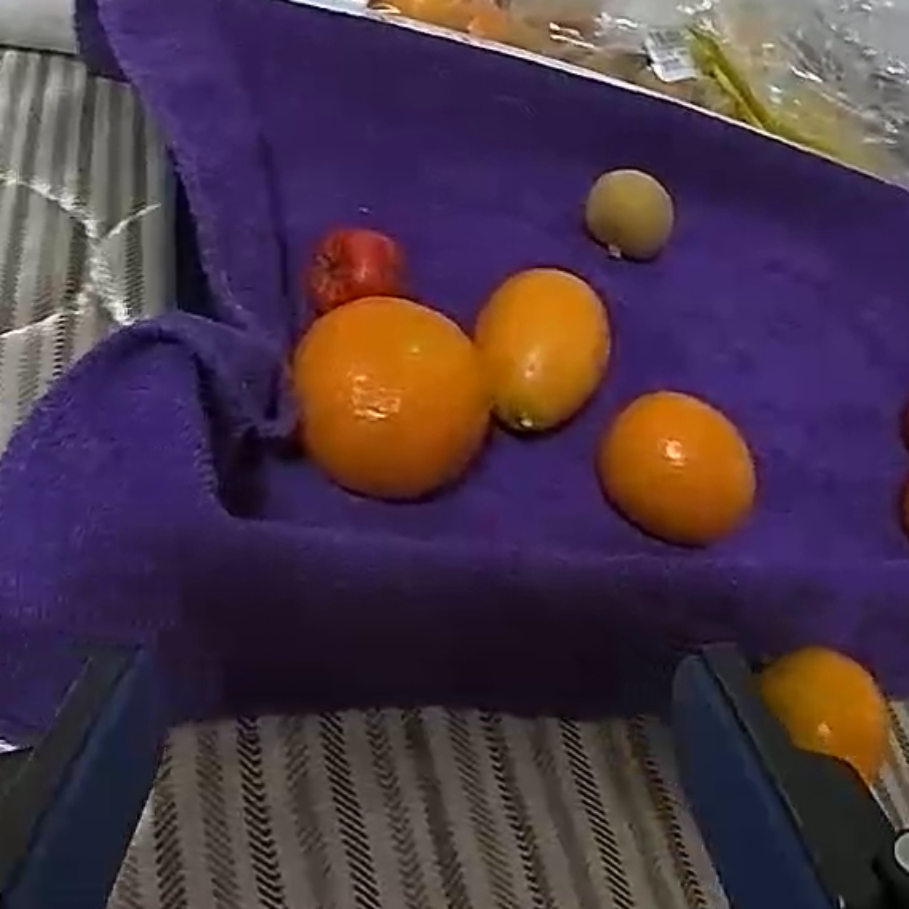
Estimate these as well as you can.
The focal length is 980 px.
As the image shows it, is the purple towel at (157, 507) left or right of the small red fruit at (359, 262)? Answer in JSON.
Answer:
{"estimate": "left"}
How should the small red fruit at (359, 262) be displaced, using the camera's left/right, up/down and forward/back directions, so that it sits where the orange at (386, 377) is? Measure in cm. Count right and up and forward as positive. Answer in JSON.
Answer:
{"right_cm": 1, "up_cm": -3, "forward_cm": -4}
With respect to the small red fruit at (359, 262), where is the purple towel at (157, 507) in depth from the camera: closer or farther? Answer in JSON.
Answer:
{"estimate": "closer"}
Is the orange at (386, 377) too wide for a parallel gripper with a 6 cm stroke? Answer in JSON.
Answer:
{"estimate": false}
